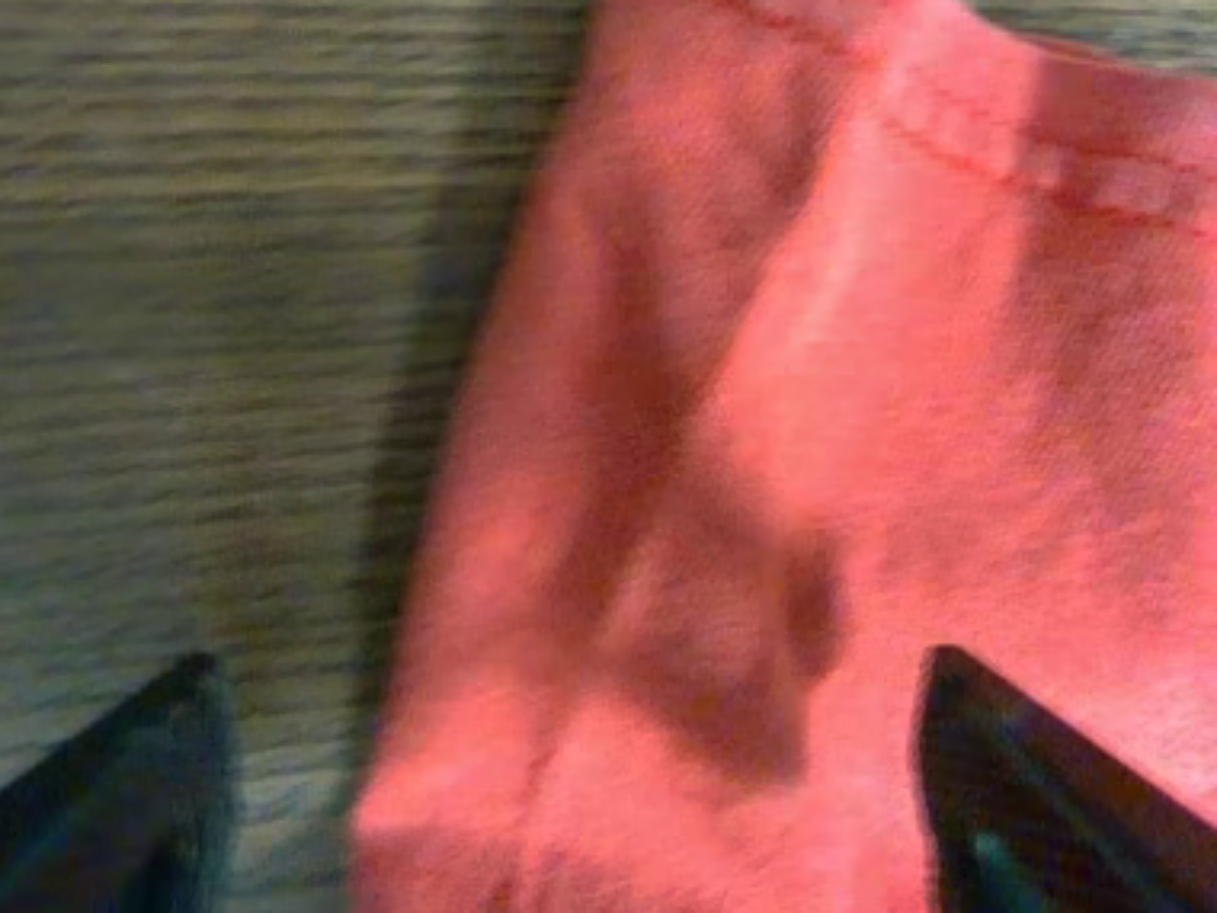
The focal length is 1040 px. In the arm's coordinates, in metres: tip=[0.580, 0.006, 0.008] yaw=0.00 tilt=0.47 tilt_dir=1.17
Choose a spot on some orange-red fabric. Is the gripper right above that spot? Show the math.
Orange-red fabric: at (968, 363)
Spot straight below the gripper: (548, 656)
Error right in the picture ~ 0.047 m
Error up in the picture ~ 0.030 m
Picture right, in the arm's axes = (cos(yaw), sin(yaw)) = (cos(0.00), sin(0.00)) = (1.000, 0.000)
Picture up, in the arm's axes = (-sin(yaw), cos(yaw)) = (0.000, 1.000)
Move = error right * picture right + error up * picture up = 0.047 * (1.000, 0.000) + 0.030 * (0.000, 1.000) = (0.047, 0.030) m
Target = tip + move = (0.580, 0.006) + (0.047, 0.030) = (0.627, 0.036) m
Distance to move = sqrt(0.047**2 + 0.030**2) = 0.056 m
Lined up (within 0.02 m)? 0.056 >= 0.02, so no
